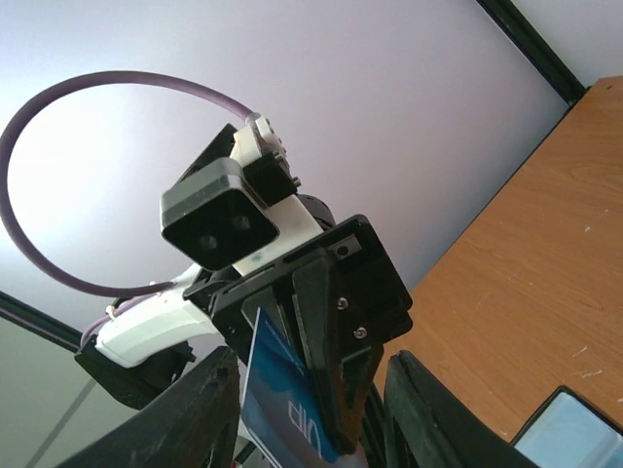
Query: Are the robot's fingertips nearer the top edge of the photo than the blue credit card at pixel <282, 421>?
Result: Yes.
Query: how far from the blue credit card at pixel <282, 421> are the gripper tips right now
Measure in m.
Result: 0.040 m.
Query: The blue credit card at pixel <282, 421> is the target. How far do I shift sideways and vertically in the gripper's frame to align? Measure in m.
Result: 0.011 m to the left; 0.037 m down.
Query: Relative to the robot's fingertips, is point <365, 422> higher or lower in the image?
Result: Lower.
